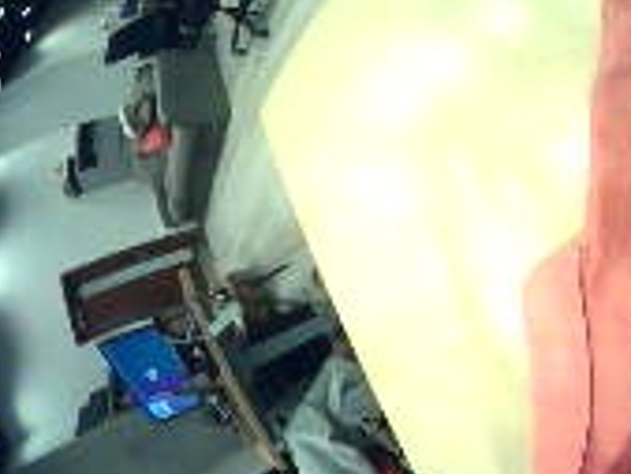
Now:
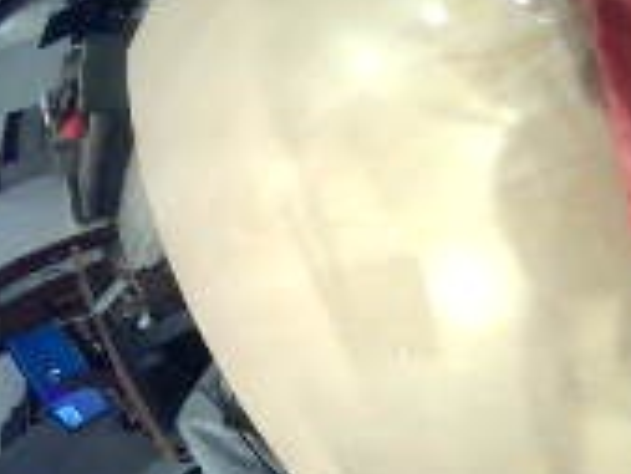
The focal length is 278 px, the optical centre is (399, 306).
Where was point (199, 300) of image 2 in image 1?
[396, 391]
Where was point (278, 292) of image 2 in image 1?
[507, 422]
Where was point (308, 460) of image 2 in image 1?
out of view
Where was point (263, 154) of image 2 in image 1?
[525, 338]
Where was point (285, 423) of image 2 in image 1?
out of view
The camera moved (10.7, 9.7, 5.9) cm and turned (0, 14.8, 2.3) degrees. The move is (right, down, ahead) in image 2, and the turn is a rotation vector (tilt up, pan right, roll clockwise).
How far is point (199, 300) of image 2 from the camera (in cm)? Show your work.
Same point in image 1: (396, 391)
Lens distortion: too large to triangulate
Estimated depth ≈ 21.7 cm
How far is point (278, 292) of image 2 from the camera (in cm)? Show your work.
Same point in image 1: (507, 422)
Lens distortion: too large to triangulate
Estimated depth ≈ 15.9 cm
